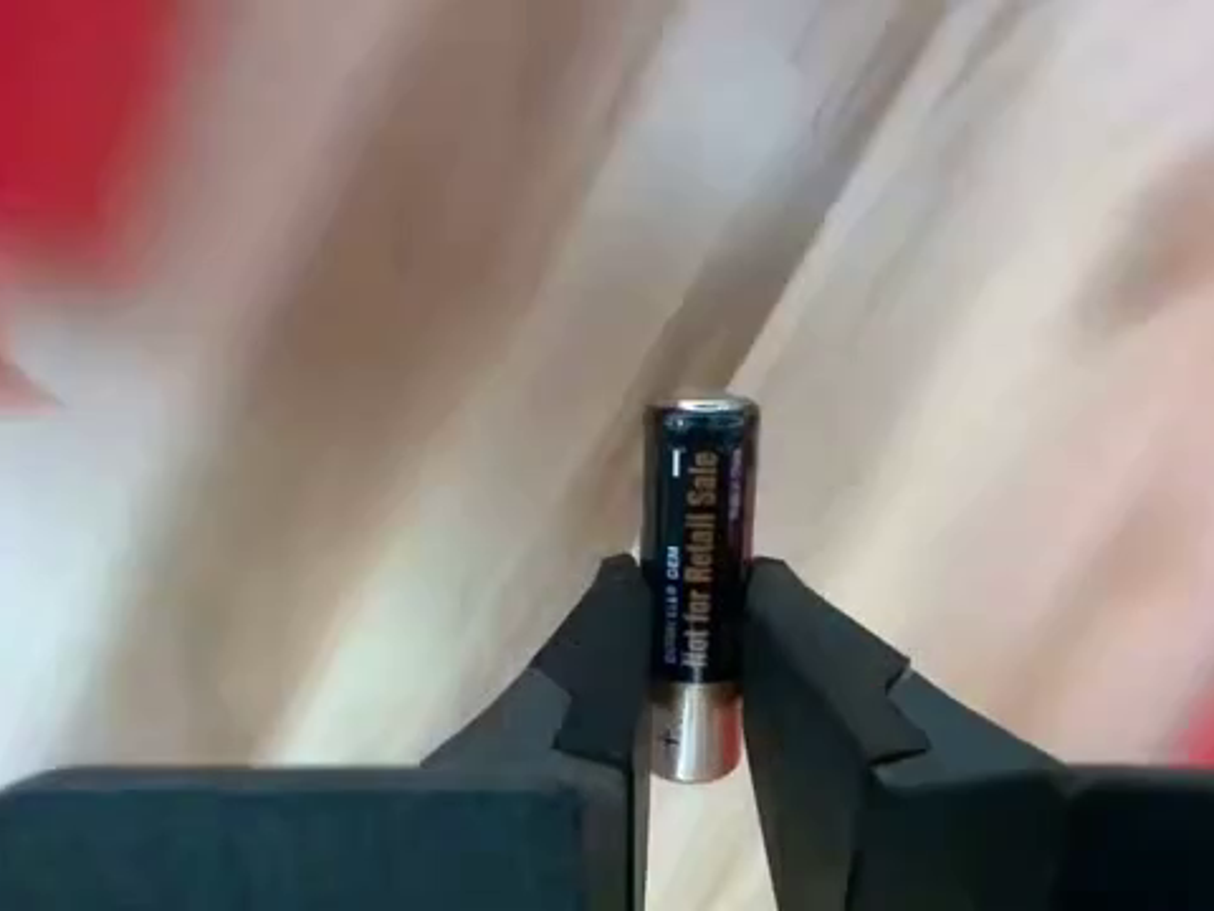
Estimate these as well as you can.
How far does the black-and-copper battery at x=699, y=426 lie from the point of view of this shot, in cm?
8.8 cm.

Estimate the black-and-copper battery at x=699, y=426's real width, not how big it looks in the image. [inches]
0.4 in.

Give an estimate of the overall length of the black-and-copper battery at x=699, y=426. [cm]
4.5 cm.

